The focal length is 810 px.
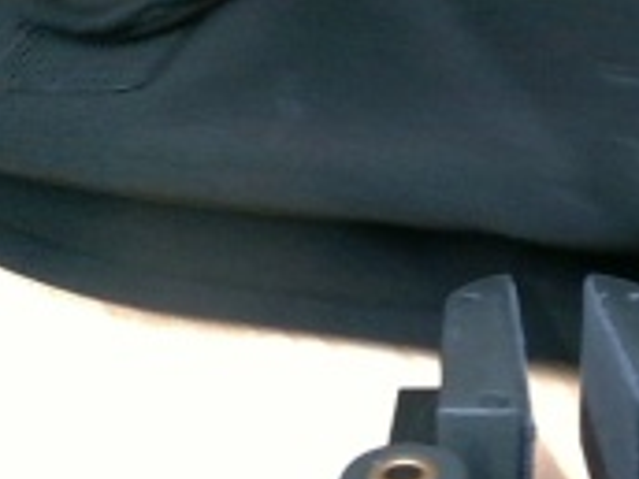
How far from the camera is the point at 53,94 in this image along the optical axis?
161 mm

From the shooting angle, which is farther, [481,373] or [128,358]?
[128,358]

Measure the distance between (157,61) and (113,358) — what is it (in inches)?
2.24

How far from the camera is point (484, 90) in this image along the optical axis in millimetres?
129

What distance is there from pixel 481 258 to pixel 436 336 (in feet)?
0.047

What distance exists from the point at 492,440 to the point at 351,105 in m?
0.078

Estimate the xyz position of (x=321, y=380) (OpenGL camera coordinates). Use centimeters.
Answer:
(0.1, -2.2, -12.6)

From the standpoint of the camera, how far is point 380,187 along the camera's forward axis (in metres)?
0.122

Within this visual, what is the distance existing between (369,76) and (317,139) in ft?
0.057

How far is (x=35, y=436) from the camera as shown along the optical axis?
0.477 feet

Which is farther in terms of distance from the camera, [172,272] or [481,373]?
[172,272]

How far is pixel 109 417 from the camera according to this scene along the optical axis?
13.3 cm

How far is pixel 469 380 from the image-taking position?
0.076m

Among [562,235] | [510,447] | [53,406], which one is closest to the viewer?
[510,447]

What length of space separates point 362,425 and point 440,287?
2.5 cm

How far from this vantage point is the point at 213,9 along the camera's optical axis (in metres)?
0.168

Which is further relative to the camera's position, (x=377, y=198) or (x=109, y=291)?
(x=109, y=291)

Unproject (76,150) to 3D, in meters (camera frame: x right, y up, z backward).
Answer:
(-0.040, 0.015, -0.148)

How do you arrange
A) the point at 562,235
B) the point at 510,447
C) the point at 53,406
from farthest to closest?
the point at 53,406 > the point at 562,235 > the point at 510,447

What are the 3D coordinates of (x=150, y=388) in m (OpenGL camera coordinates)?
(-0.025, -0.023, -0.132)

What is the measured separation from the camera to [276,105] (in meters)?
0.142

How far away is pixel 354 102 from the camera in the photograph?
137 millimetres
